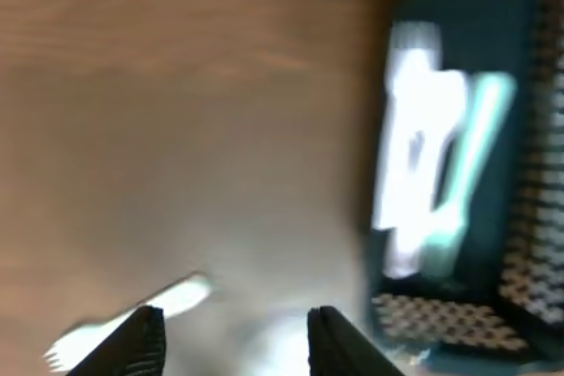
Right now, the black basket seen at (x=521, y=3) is 35 cm from the gripper tips.
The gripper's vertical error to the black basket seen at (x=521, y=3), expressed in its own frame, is 5 cm up.
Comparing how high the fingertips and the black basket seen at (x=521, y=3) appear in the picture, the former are lower.
